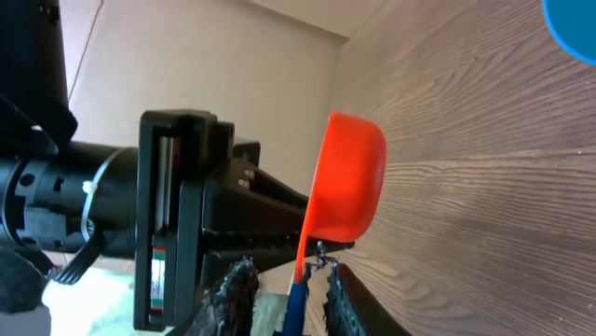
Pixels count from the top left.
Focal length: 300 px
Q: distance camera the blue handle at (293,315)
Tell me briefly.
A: Its depth is about 74mm.
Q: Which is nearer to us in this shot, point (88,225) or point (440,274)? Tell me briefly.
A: It's point (88,225).
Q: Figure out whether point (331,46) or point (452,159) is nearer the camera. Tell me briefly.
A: That would be point (452,159).
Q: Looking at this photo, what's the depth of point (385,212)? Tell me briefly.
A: It's 497mm away.
